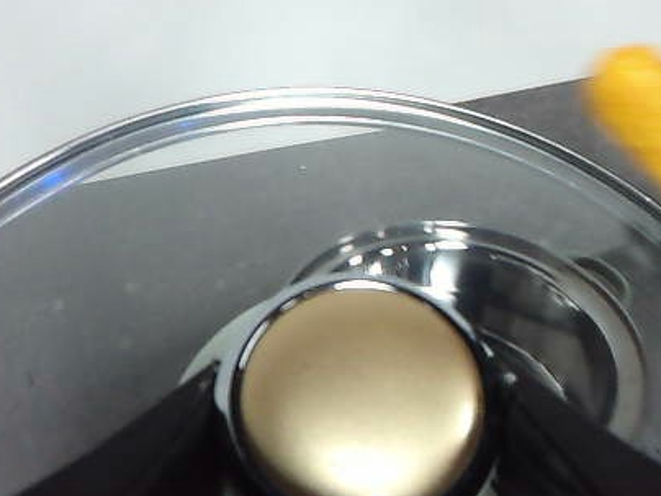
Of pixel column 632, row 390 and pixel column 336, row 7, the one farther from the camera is pixel column 336, row 7.
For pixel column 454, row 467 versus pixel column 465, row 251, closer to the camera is pixel column 454, row 467.
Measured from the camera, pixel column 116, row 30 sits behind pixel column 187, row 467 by 637 millimeters.
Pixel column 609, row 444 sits 97 millimeters from the camera.
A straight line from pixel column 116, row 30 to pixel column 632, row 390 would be 574 millimeters long.
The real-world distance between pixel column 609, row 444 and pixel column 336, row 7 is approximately 763 millimeters.
